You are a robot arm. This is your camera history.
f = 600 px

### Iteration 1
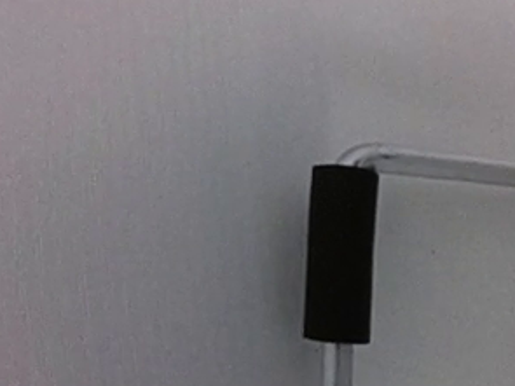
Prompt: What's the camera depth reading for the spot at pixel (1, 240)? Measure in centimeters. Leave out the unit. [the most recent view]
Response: 9


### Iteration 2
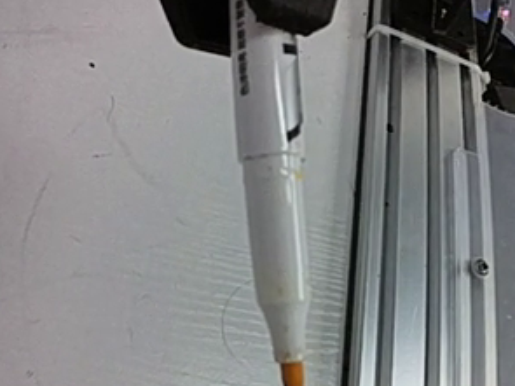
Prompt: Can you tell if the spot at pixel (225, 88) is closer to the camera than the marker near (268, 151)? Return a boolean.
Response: false

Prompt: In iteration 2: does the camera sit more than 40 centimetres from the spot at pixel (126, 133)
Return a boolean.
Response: false


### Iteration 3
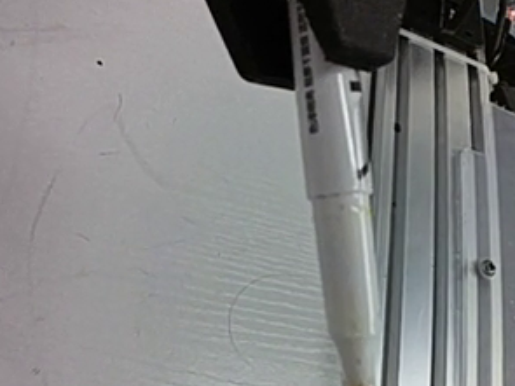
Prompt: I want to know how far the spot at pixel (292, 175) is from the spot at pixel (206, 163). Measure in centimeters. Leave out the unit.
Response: 5

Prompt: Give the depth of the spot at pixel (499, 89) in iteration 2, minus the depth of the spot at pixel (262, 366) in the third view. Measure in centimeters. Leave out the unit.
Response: 15

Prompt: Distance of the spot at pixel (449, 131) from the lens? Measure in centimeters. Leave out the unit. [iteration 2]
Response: 38


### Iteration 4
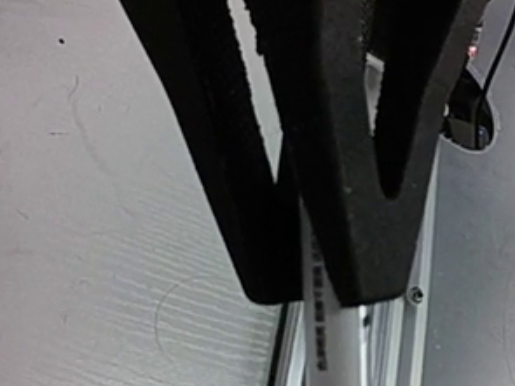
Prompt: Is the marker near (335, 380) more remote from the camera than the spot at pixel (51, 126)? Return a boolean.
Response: false

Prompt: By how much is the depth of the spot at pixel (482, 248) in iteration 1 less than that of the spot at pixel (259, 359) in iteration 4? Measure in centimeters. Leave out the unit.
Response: 19

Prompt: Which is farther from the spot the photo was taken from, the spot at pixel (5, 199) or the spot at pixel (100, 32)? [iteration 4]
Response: spot at pixel (100, 32)

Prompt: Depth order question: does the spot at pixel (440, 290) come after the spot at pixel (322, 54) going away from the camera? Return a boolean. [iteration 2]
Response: false

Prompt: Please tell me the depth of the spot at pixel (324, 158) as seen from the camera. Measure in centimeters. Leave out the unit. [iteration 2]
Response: 35

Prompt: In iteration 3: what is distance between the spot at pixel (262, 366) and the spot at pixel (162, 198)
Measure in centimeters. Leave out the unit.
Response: 10

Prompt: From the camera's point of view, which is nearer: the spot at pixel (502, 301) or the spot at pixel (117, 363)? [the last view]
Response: spot at pixel (117, 363)

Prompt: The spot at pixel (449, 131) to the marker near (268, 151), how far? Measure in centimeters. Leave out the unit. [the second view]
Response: 33

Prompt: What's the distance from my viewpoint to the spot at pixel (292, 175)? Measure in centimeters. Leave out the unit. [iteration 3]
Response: 34

